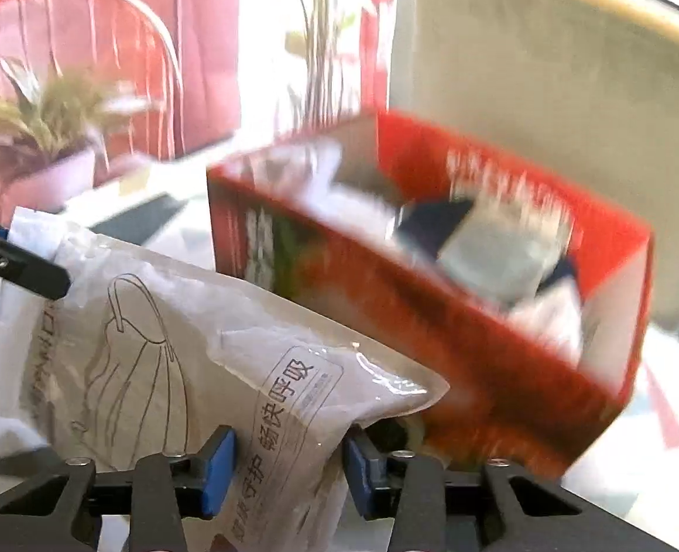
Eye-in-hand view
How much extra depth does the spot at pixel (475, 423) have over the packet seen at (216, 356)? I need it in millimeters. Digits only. 105
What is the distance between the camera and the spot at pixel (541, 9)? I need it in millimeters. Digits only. 289
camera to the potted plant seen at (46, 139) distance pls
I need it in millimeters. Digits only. 446
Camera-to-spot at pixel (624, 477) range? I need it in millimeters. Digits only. 267
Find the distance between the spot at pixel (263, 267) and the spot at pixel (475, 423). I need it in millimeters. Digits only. 176
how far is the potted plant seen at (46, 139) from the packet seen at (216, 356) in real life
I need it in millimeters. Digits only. 499
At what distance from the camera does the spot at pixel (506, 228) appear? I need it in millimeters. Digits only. 360
